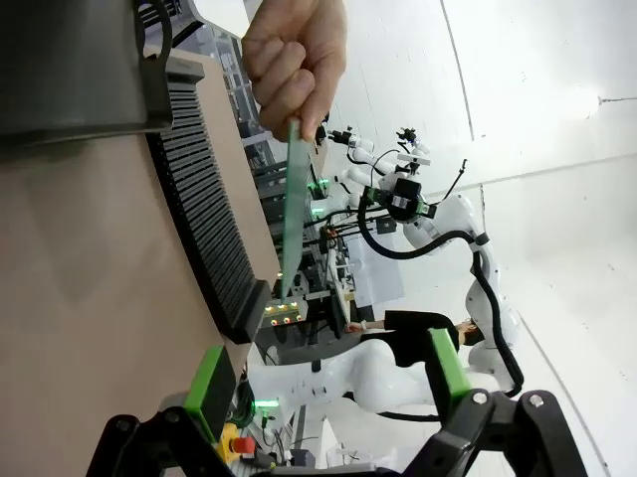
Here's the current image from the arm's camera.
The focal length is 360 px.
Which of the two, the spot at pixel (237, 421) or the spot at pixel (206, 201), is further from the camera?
spot at pixel (237, 421)
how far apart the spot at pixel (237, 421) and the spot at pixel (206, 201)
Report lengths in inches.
20.1
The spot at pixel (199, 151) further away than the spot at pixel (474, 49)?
no
